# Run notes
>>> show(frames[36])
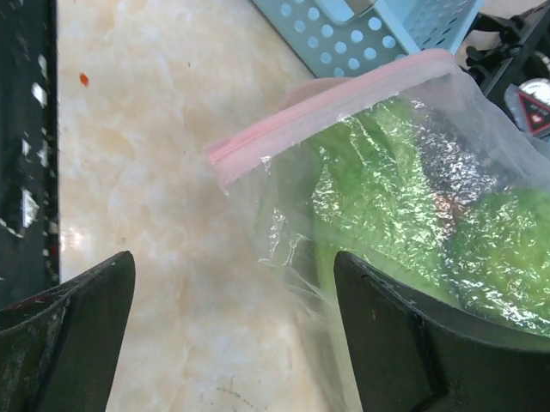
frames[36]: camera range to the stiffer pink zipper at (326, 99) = 17.3 centimeters
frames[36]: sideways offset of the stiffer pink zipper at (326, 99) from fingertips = right: 4.3 centimeters
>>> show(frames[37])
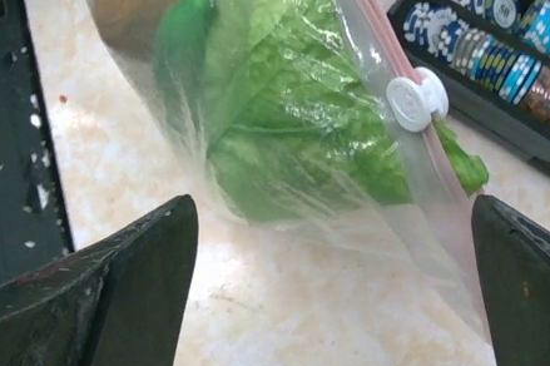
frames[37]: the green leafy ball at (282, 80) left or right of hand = left
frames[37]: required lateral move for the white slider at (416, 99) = right
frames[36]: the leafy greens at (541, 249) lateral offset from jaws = right: 15.6 centimeters
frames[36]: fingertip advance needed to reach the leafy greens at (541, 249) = 2.4 centimeters
